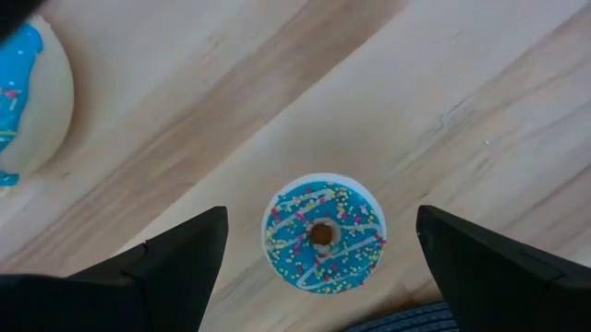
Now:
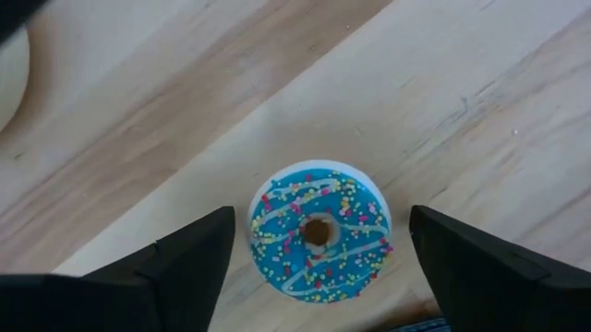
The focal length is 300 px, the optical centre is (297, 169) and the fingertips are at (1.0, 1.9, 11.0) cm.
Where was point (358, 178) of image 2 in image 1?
[350, 186]
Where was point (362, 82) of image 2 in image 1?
[352, 103]
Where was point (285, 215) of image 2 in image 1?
[292, 223]
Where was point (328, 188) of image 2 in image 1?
[325, 197]
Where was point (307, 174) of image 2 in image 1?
[307, 187]
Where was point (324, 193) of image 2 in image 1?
[322, 201]
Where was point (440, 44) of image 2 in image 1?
[417, 69]
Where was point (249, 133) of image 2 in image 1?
[257, 150]
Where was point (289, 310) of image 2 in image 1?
[297, 302]
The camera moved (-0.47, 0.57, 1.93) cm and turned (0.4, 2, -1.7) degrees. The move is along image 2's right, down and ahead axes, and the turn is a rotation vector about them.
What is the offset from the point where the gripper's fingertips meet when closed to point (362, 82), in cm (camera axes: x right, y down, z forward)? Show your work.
Match in image 1: (352, 103)
Lens distortion: small
Without the rotation = (352, 103) rotated by (-0.4, -2, 1.7) degrees = (343, 107)
Disparity in y = 107 - 82 = 25 px
Pixels from centre = 107 - 169 = -62 px
Depth = (focal length * move down - pixels from centre * move ahead) / disparity = (300 * 0.57 - (-62) * 1.93) / 25 = (171 - (-119.66)) / 25 = 290.66 / 25 = 11.6 cm
Right of the camera = (x - centre x) * depth / focal length = (362 - 297) * 11.6 / 300 = 2.5 cm
Down from the camera = (y - centre y) * depth / focal length = (82 - 169) * 11.6 / 300 = -3.4 cm
Offset = (right, down, depth) - fingertips = (2.5, -3.4, 11.6) - (1.0, 1.9, 11.0) = (1.5, -5.3, 0.6) cm
Between the fingers? no
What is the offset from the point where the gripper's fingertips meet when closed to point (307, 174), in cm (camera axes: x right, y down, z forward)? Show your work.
Match in image 1: (307, 187)
Lens distortion: small
Without the rotation = (307, 187) rotated by (-0.4, -2, 1.7) degrees = (296, 189)
Disparity in y = 189 - 174 = 15 px
Pixels from centre = 189 - 169 = 20 px
Depth = (focal length * move down - pixels from centre * move ahead) / disparity = (300 * 0.57 - 20 * 1.93) / 15 = (171 - 38.6) / 15 = 132.4 / 15 = 8.8 cm
Right of the camera = (x - centre x) * depth / focal length = (307 - 297) * 8.8 / 300 = 0.3 cm
Down from the camera = (y - centre y) * depth / focal length = (174 - 169) * 8.8 / 300 = 0.1 cm
Offset = (right, down, depth) - fingertips = (0.3, 0.1, 8.8) - (1.0, 1.9, 11.0) = (-0.7, -1.8, -2.2) cm
Between the fingers? no
